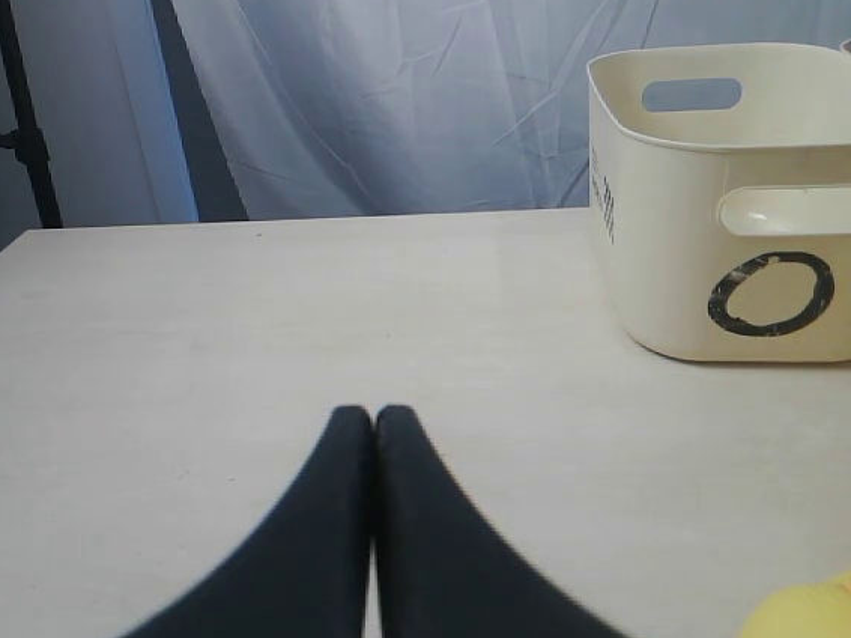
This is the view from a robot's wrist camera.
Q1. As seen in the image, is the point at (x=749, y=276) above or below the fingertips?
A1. above

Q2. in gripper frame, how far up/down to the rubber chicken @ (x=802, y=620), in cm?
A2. 11.9 down

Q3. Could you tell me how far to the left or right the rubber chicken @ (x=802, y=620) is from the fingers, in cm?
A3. 13.7 right

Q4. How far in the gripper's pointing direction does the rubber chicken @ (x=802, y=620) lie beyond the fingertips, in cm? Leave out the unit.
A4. 8.1

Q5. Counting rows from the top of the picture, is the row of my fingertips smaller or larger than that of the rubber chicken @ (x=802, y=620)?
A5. smaller

